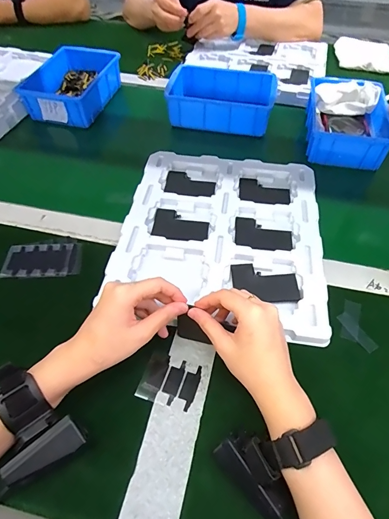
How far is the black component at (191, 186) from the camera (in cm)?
53.8
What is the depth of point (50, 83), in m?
0.660
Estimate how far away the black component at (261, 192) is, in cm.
49.9
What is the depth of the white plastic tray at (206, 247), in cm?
47.7
